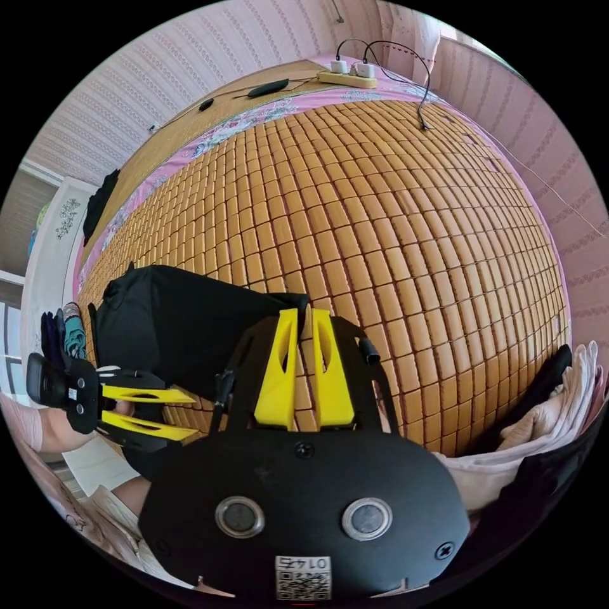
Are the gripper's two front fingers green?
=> No, they are yellow.
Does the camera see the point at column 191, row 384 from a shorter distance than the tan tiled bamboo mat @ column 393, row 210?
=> no
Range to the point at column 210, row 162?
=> 29.3 centimeters
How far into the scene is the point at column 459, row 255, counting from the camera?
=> 17.0 centimeters
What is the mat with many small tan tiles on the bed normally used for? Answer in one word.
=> Sleeping
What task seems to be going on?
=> Handling or folding black clothing
